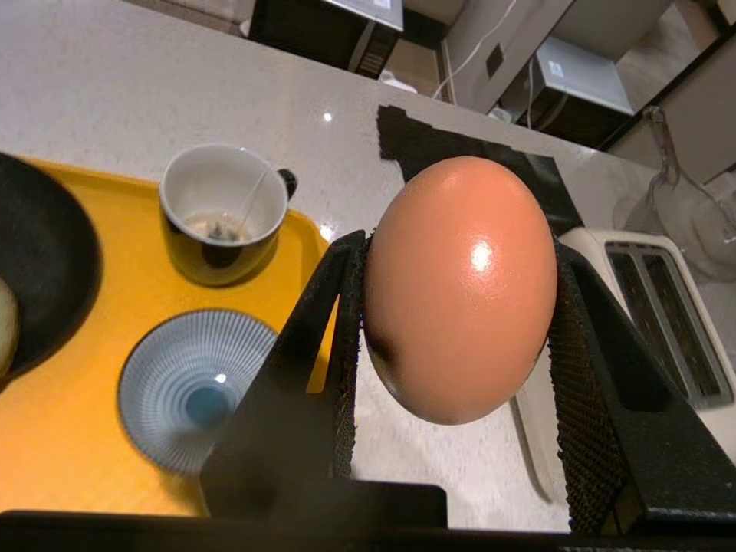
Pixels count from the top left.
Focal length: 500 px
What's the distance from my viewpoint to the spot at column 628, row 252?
That's 0.377 meters.
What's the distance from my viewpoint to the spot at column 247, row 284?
That's 0.426 meters.
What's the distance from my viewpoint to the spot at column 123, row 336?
That's 0.368 meters.
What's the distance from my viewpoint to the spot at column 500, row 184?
That's 0.108 meters.
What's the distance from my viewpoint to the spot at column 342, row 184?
That's 0.511 meters.
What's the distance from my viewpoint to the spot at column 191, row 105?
That's 0.489 meters.
